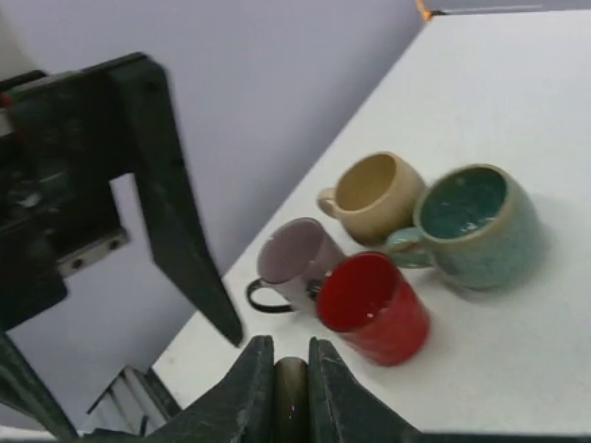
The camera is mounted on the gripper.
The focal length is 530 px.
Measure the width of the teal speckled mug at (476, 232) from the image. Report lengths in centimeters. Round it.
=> 12 centimeters
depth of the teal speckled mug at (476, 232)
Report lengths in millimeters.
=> 452 millimeters
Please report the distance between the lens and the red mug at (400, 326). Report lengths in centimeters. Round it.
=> 49 centimeters
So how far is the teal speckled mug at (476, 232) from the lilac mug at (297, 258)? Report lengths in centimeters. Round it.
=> 21 centimeters
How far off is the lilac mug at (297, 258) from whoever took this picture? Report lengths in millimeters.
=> 597 millimeters
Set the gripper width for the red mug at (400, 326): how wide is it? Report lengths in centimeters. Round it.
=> 8 centimeters
